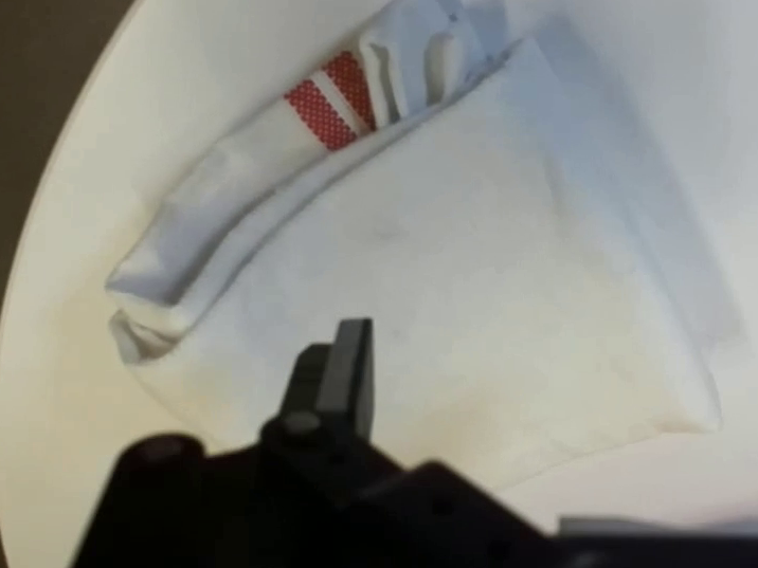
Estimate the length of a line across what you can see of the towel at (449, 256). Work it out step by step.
Real size ~ 20.9 cm
Edge pixels: (120, 345), (646, 204)
Size in pixels = sqrt((646 - 120)**2 + (345 - 204)**2) = 545 px
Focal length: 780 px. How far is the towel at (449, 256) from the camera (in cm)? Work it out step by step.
Distance = focal length * real size / size in pixels = 780 * 20.9 / 545 = 29.9 cm
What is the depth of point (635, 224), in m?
0.28
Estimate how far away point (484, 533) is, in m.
0.09
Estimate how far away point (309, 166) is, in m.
0.27
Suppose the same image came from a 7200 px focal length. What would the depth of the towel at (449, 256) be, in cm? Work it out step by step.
Distance = focal length * real size / size in pixels = 7200 * 20.9 / 545 = 276.1 cm
